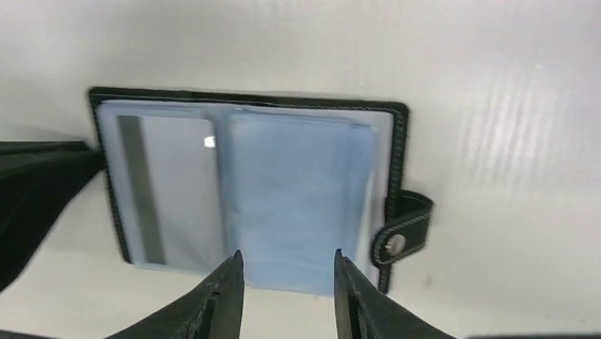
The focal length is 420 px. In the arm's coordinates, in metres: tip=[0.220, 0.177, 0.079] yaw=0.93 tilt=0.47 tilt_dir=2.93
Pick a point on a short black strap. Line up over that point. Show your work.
Short black strap: at (402, 236)
Going straight down, the gripper lands at: (318, 196)
Gap right in the picture ≈ 0.041 m
Gap up in the picture ≈ -0.012 m
Picture right, in the arm's axes = (cos(yaw), sin(yaw)) = (cos(0.93), sin(0.93)) = (0.598, 0.802)
Picture up, in the arm's axes = (-sin(yaw), cos(yaw)) = (-0.802, 0.598)
Move = gap right · picture right + gap up · picture up = 0.041 · (0.598, 0.802) + (-0.012) · (-0.802, 0.598) = (0.034, 0.026) m
New position = tip + move = (0.220, 0.177) + (0.034, 0.026) = (0.254, 0.203) m
Length of the move = √(0.034² + 0.026²) = 0.043 m
Lined up already (within 0.02 m)? 0.043 ≥ 0.02, so no
